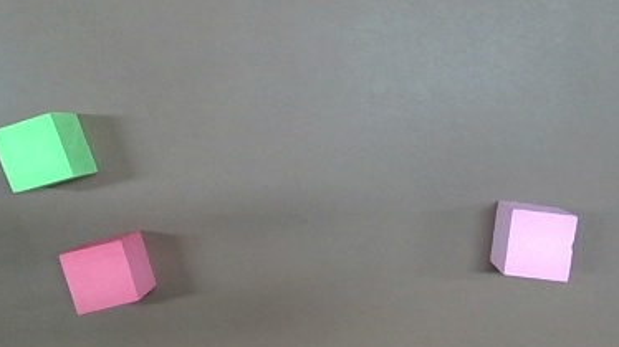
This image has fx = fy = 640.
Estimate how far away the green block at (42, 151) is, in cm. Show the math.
Physical span ≈ 7.4 cm
Edge pixels: (2, 164), (84, 138)
Span in the image = √((84 − 2)² + (164 − 138)²) = 86 px
Distance from the camera = focal length × physical span ÷ span in the image = 640 × 7.4 ÷ 86 = 55.1 cm
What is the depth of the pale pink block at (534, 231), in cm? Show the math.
Physical span ≈ 6.3 cm
Edge pixels: (529, 276), (538, 207)
Span in the image = √((538 − 529)² + (276 − 207)²) = 70 px
Distance from the camera = focal length × physical span ÷ span in the image = 640 × 6.3 ÷ 70 = 57.6 cm
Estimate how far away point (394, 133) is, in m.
0.621
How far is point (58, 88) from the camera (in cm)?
61.8
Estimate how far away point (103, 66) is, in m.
0.615
